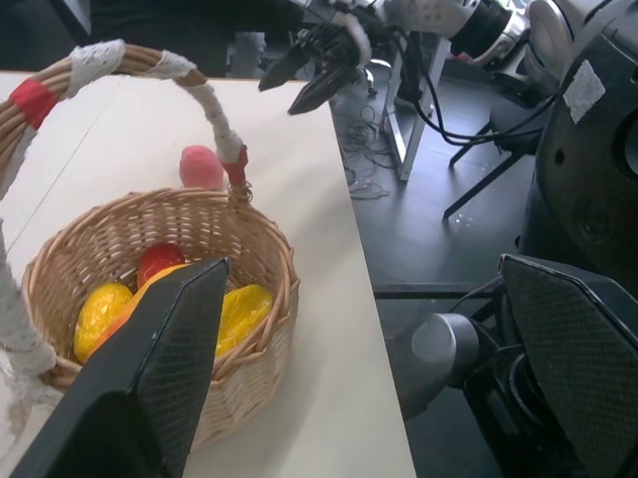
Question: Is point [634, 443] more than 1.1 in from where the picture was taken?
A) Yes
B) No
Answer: A

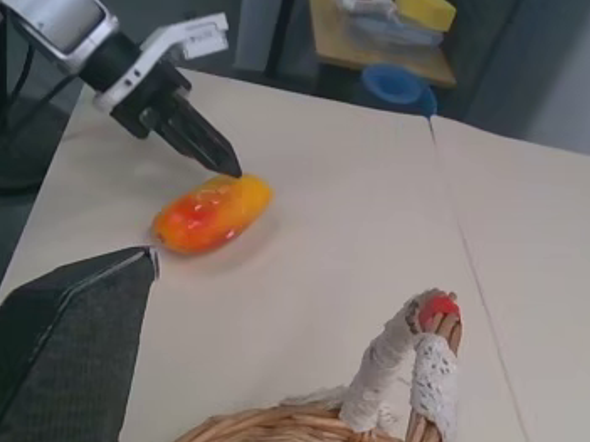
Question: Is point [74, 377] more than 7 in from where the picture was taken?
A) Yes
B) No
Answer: B

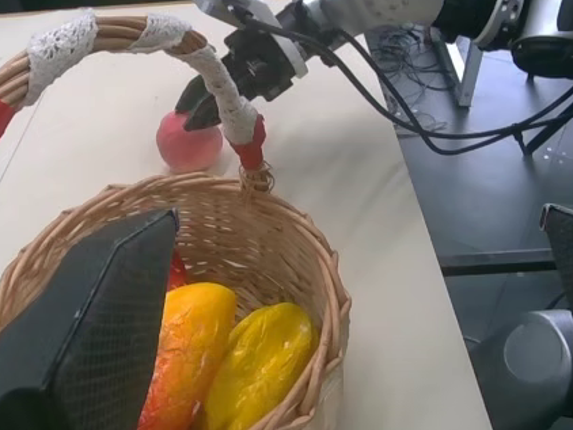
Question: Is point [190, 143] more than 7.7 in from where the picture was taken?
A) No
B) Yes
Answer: B

